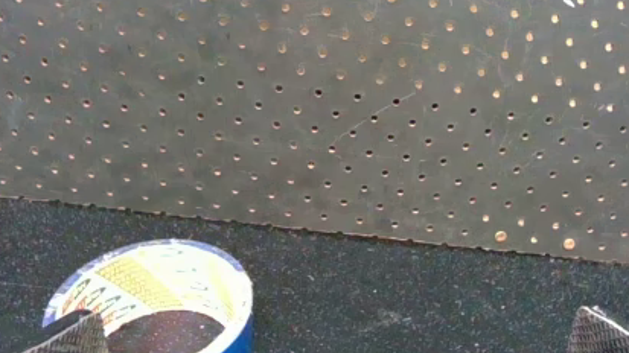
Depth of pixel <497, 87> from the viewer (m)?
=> roughly 0.325 m
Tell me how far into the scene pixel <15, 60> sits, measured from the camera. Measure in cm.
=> roughly 33.8 cm
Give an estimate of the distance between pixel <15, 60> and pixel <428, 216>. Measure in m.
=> roughly 0.303 m
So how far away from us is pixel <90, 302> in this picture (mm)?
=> roughly 251 mm
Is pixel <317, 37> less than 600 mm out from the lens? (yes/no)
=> yes
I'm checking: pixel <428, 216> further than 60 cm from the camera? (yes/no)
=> no
